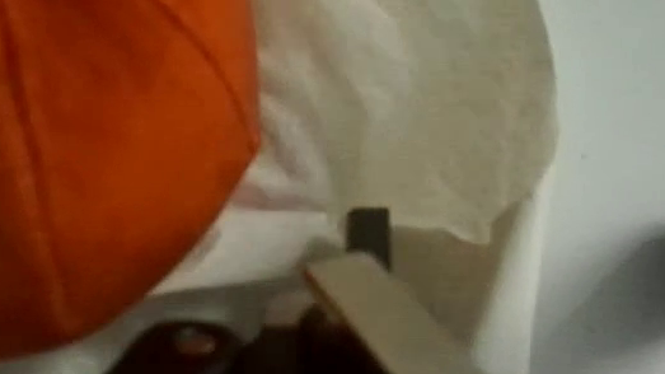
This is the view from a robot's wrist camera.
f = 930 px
Q: I'm trying to tell which is farther from the camera, the spot at pixel [32, 37] or the spot at pixel [491, 144].
A: The spot at pixel [491, 144].
Q: I'm trying to tell which is farther from the camera, the spot at pixel [401, 215] or the spot at pixel [23, 37].
A: The spot at pixel [401, 215].
Q: I'm trying to tell which is farther from the camera, the spot at pixel [319, 215] or the spot at pixel [8, 284].
A: The spot at pixel [319, 215].
Q: How far is the spot at pixel [577, 248] from me, looking through this camera in inches?
A: 6.7 in.
Q: Distance between the spot at pixel [8, 284] and the spot at pixel [577, 248] please
In inches, please.
A: 3.9 in.
Q: Next, the distance between the spot at pixel [32, 37] and the spot at pixel [491, 144]. In inches, please.
A: 3.0 in.
